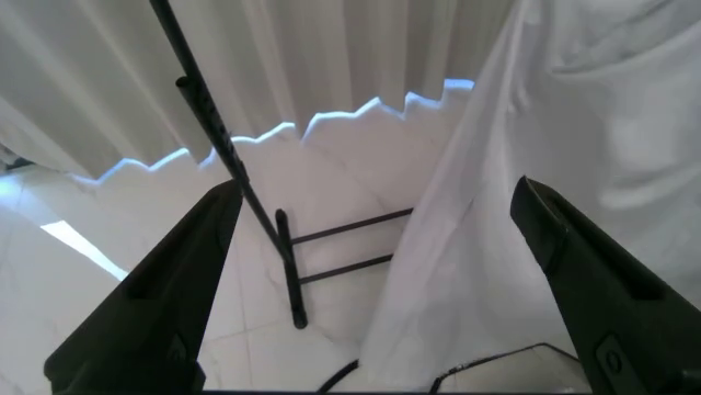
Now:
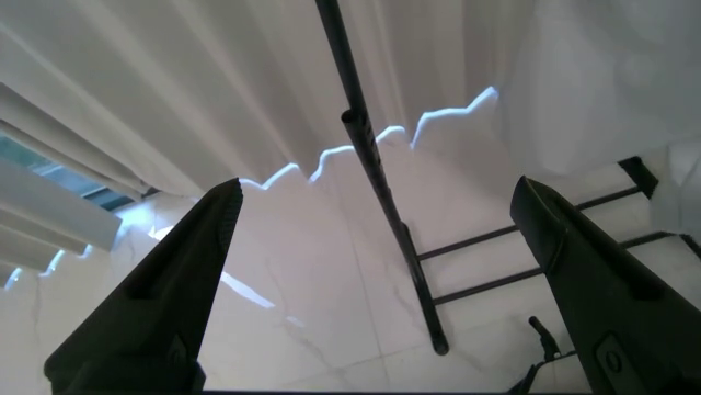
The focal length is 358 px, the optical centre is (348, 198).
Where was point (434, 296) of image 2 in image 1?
[300, 276]
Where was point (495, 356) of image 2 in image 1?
[348, 329]
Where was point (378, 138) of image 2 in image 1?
[271, 132]
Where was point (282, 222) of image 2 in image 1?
[165, 203]
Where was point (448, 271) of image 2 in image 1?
[317, 254]
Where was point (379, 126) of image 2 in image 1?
[273, 121]
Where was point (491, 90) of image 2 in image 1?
[377, 100]
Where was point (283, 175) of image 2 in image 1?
[173, 158]
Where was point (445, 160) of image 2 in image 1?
[329, 157]
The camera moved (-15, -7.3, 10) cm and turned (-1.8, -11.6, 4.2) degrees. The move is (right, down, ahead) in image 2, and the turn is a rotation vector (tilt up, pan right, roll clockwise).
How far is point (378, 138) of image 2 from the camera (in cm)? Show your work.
Same point in image 1: (271, 132)
Lens distortion: small
Without the rotation = (271, 132) rotated by (1.8, 11.6, -4.2) degrees = (339, 125)
Parallax in x = 339 - 378 = -39 px
Pixels from centre = 339 - 348 = -9 px
Depth = (focal length * move right - pixels from centre * move ahead) / parallax = (358 * (-15) - (-9) * 10) / (-39) = (-5370 - (-90)) / (-39) = -5280 / (-39) = 135.4 cm
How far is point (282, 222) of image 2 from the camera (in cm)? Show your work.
Same point in image 1: (165, 203)
Lens distortion: small
Without the rotation = (165, 203) rotated by (1.8, 11.6, -4.2) degrees = (249, 202)
Parallax in x = 249 - 282 = -33 px
Pixels from centre = 249 - 348 = -99 px
Depth = (focal length * move right - pixels from centre * move ahead) / parallax = (358 * (-15) - (-99) * 10) / (-33) = (-5370 - (-990)) / (-33) = -4380 / (-33) = 132.7 cm
